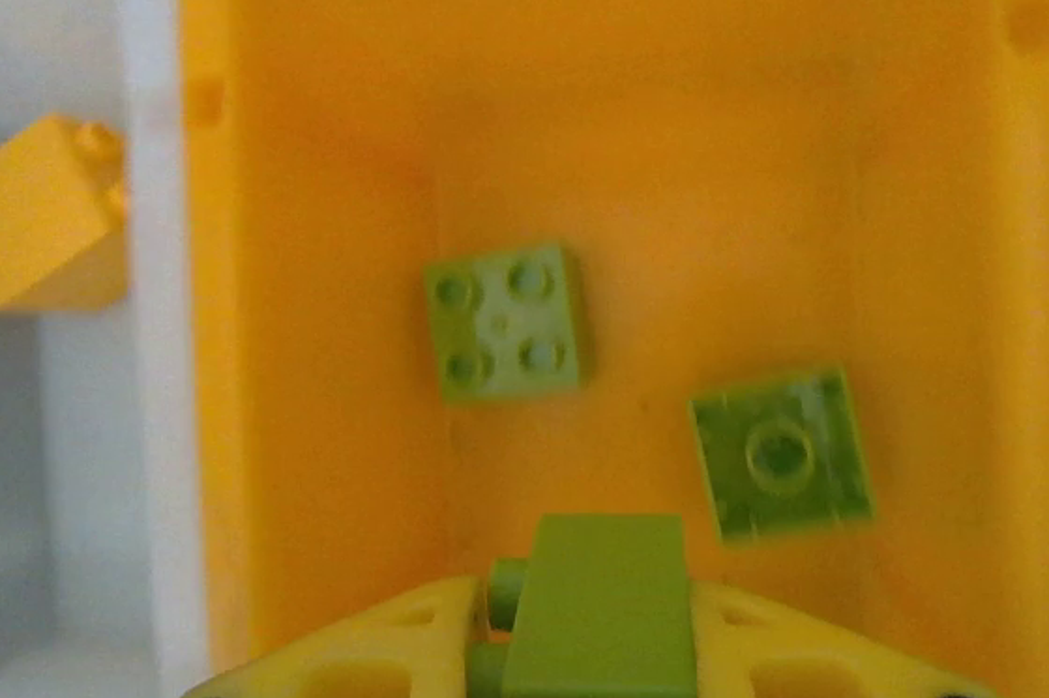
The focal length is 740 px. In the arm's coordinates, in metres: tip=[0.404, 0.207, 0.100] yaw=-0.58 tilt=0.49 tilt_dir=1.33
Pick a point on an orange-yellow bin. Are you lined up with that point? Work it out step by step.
Orange-yellow bin: pixel (315, 173)
Where the gripper would land: (580, 620)
Gap right in the image ≈ -0.049 m
Gap up in the image ≈ 0.064 m
Image right, in the arm's axes = (cos(yaw), sin(yaw)) = (cos(-0.58), sin(-0.58)) = (0.836, -0.548)
Image up, in the arm's axes = (-sin(yaw), cos(yaw)) = (0.548, 0.836)
Move = gap right × image right + gap up × image up = -0.049 × (0.836, -0.548) + 0.064 × (0.548, 0.836) = (-0.006, 0.080) m
Target = tip + move = (0.404, 0.207) + (-0.006, 0.080) = (0.398, 0.287) m
Distance to move = √((-0.006)² + 0.080²) = 0.080 m
Lined up (within 0.02 m)? 0.080 ≥ 0.02, so no
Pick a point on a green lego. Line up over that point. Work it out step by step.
Green lego: pixel (602, 650)
Where the gripper would land: (580, 620)
Gap right in the image ≈ 0.005 m
Gap up in the image ≈ 0.005 m (measured in the arm's xy plane; from this camera angle, the point appears below the landing spot)
Image right, in the arm's axes = (cos(yaw), sin(yaw)) = (cos(-0.58), sin(-0.58)) = (0.836, -0.548)
Image up, in the arm's axes = (-sin(yaw), cos(yaw)) = (0.548, 0.836)
Move = gap right × image right + gap up × image up = 0.005 × (0.836, -0.548) + 0.005 × (0.548, 0.836) = (0.007, 0.001) m
Target = tip + move = (0.404, 0.207) + (0.007, 0.001) = (0.411, 0.208) m
Distance to move = √(0.007² + 0.001²) = 0.007 m
Lined up already (within 0.02 m)? 0.007 < 0.02, so yes
